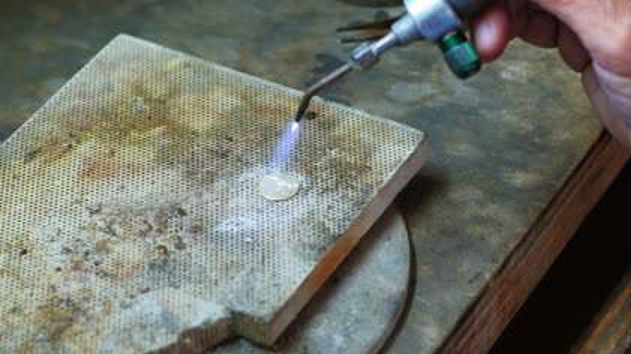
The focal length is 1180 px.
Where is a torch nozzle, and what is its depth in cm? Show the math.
Pixel: (319, 87)
Endpoints: (296, 114), (349, 63)
Span in pixels = sqrt((349 - 296)**2 + (114 - 63)**2) = 74 px
Real span ~ 3.0 cm
Depth = focal length * real span / span in pixels = 1180 * 3.0 / 74 = 47.8 cm
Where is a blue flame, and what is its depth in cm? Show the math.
Pixel: (285, 147)
Endpoints: (273, 171), (297, 122)
Span in pixels = sqrt((297 - 273)**2 + (171 - 122)**2) = 55 px
Real span ~ 2.3 cm
Depth = focal length * real span / span in pixels = 1180 * 2.3 / 55 = 49.3 cm
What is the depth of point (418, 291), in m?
0.47
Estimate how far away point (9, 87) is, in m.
0.57
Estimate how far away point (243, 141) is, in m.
0.50
